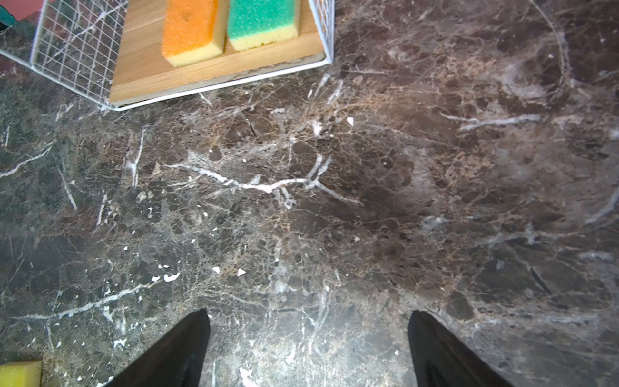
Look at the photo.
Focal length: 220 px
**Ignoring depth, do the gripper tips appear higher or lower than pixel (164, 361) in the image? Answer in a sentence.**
In the image, the gripper tips appear higher than pixel (164, 361).

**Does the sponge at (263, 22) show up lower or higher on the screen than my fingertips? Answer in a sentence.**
In the camera image, the sponge at (263, 22) appears higher than the fingertips.

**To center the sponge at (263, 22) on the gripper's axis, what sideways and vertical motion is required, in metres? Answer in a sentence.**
Move the gripper 0.037 m to the left and 0.134 m up.

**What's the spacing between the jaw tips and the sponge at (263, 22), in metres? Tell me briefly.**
0.231 m in a straight line.

